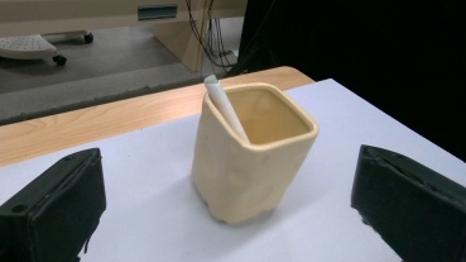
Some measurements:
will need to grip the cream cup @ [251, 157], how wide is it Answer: I'd say 9.7 cm.
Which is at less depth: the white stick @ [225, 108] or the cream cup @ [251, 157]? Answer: I'd say the cream cup.
